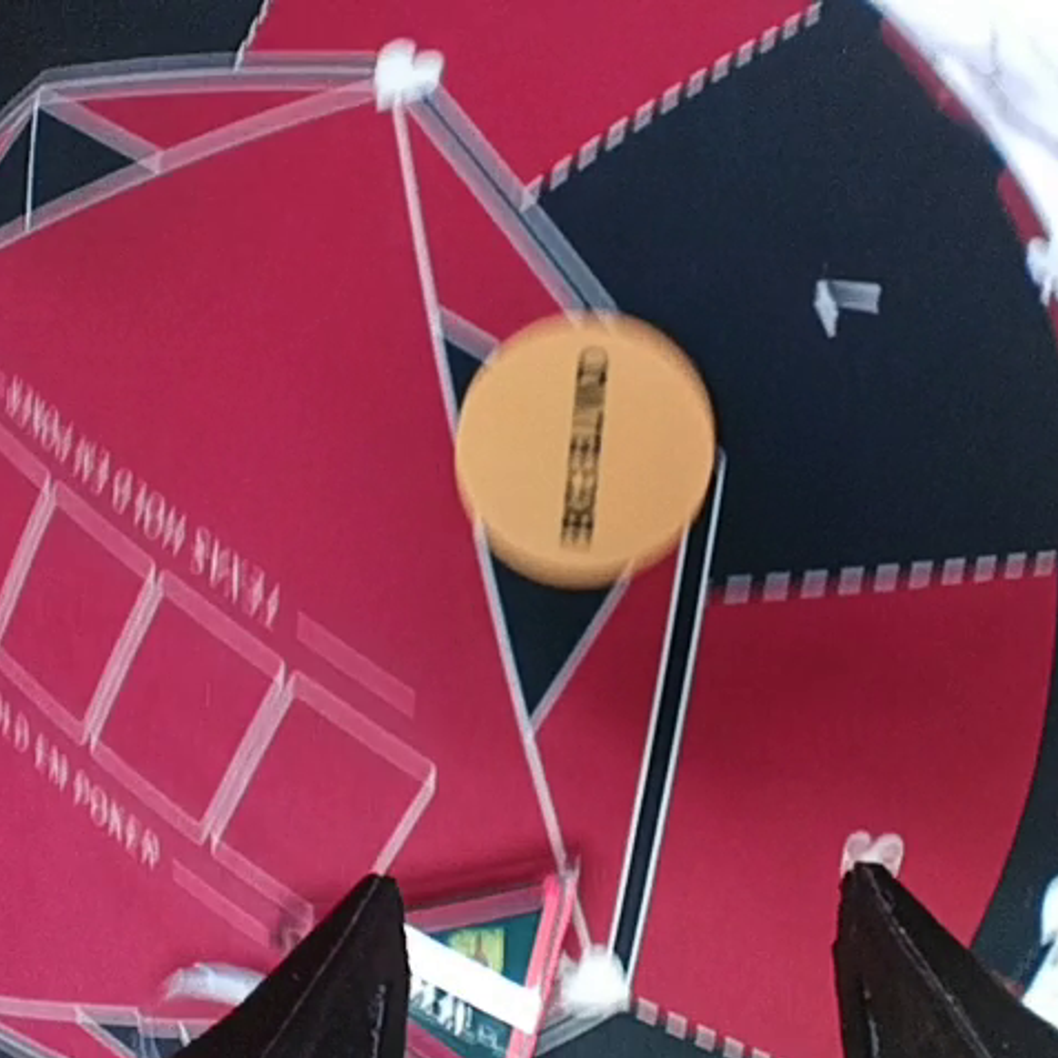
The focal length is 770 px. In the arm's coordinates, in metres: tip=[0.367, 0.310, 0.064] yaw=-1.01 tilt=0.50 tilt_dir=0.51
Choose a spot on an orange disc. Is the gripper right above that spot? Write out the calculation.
Orange disc: pixel (584, 451)
Where the gripper would land: (615, 802)
Error right in the image ≈ -0.005 m
Error up in the image ≈ 0.069 m
Image right, in the arm's axes = (cos(yaw), sin(yaw)) = (cos(-1.01), sin(-1.01)) = (0.532, -0.847)
Image up, in the arm's axes = (-sin(yaw), cos(yaw)) = (0.847, 0.532)
Move = error right * image right + error up * image up = -0.005 * (0.532, -0.847) + 0.069 * (0.847, 0.532) = (0.056, 0.041) m
Target = tip + move = (0.367, 0.310) + (0.056, 0.041) = (0.423, 0.351) m
Length of the move = sqrt(0.056^2 + 0.041^2) = 0.069 m
Lined up (within 0.02 m)? 0.069 >= 0.02, so no
